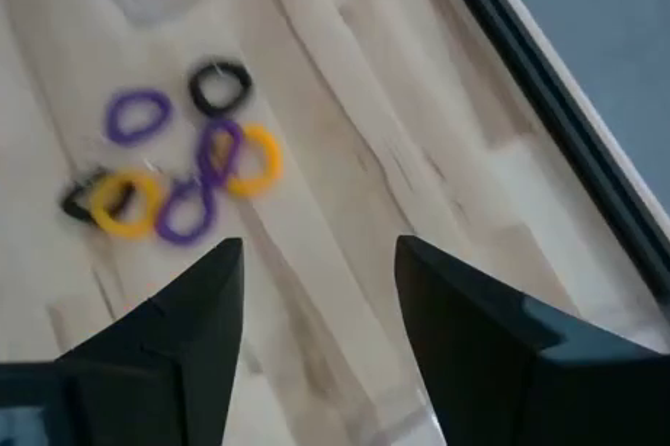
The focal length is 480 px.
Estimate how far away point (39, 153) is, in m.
0.383
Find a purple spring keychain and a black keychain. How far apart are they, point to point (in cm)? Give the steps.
Purple spring keychain: at (146, 96), depth ~ 38.8 cm
Black keychain: at (217, 69), depth ~ 38.7 cm
Gap in the image plane ~ 6.3 cm
Depth gap = 38.8 - 38.7 = 0.1 cm
Total distance = sqrt(gap in the image plane**2 + depth gap**2) = sqrt(6.3**2 + 0.1**2) = 6.3 cm
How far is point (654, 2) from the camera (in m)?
1.307
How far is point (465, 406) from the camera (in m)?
0.076
